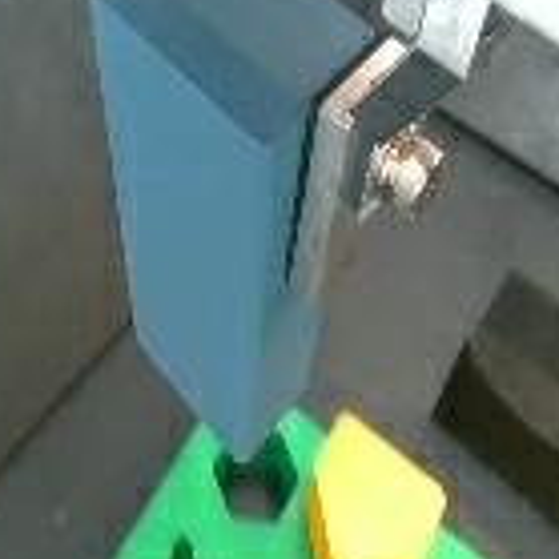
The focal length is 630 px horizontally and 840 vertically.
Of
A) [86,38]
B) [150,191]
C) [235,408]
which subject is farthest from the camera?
[86,38]

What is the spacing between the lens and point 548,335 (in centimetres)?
50.0

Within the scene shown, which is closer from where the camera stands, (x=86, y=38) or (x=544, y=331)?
(x=86, y=38)

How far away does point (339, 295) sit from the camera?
527 mm

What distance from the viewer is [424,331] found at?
0.52m

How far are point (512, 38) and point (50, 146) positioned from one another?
0.42 meters

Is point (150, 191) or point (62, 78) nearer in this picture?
point (150, 191)

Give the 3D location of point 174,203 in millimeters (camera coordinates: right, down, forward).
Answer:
(-24, -13, 144)

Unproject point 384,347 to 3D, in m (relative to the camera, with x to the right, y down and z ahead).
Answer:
(0.080, 0.040, 0.508)

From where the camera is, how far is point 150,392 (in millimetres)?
466

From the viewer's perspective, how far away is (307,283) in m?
0.14

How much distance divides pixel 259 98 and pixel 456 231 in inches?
18.98

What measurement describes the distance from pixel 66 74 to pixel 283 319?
353 millimetres

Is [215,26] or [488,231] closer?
[215,26]

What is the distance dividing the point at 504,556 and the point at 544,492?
0.137 feet

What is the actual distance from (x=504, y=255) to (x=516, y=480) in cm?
16.4

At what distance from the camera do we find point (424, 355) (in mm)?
507

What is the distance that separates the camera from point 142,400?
463mm

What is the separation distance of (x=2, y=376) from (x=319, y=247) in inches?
14.06

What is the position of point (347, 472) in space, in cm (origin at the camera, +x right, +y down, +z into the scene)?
(3.6, 7.7, 34.3)

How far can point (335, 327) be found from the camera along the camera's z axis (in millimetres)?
512

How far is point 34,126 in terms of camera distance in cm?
43.4

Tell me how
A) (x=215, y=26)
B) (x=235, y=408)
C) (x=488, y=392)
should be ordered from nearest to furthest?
(x=215, y=26) → (x=235, y=408) → (x=488, y=392)
